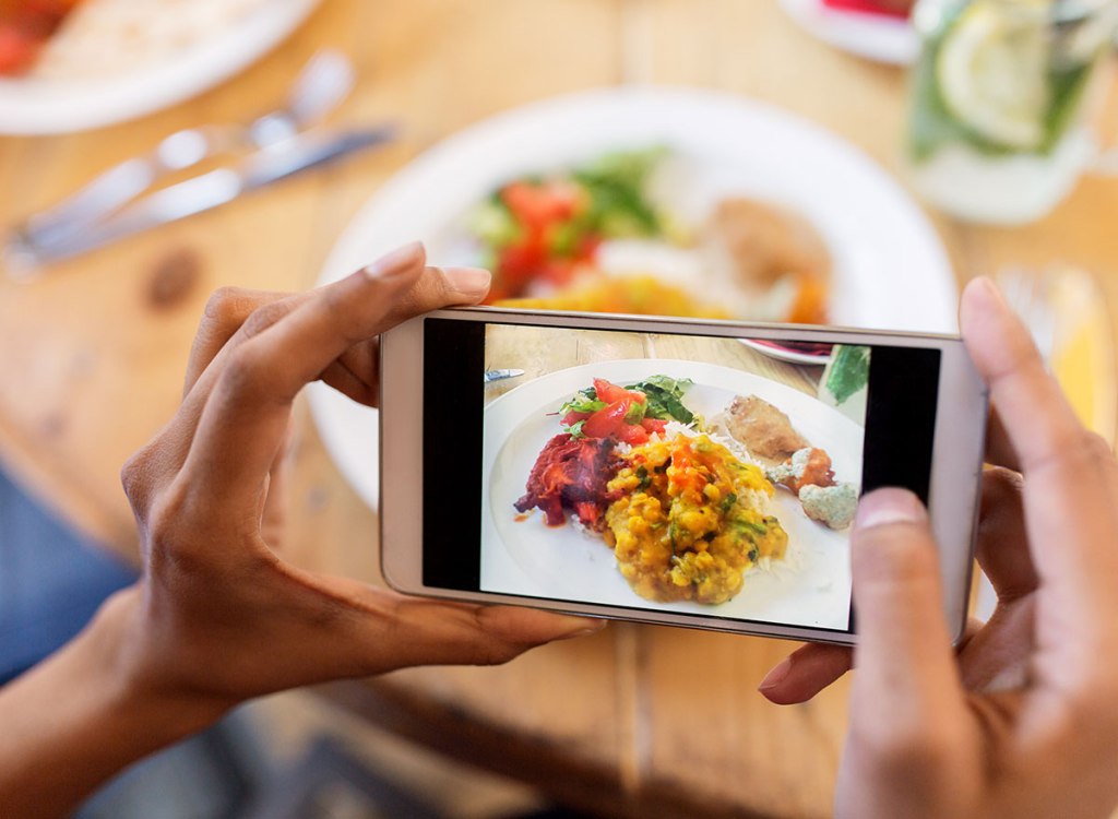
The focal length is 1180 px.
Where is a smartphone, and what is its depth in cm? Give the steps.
Pixel: (666, 464)
Opposite edges: (384, 460), (979, 469)
Apparent size = sqrt((979 - 384)**2 + (469 - 460)**2) = 595 px
True size ~ 15.3 cm
Distance from the camera = focal length * true size / apparent size = 1180 * 15.3 / 595 = 30.3 cm
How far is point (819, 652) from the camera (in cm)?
31.4
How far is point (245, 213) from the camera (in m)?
0.461
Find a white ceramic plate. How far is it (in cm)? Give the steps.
Pixel: (704, 168)
Opposite edges: (342, 235), (901, 190)
Apparent size = sqrt((901 - 342)**2 + (235 - 190)**2) = 561 px
True size ~ 21.2 cm
Distance from the camera = focal length * true size / apparent size = 1180 * 21.2 / 561 = 44.6 cm
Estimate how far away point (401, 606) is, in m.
0.313
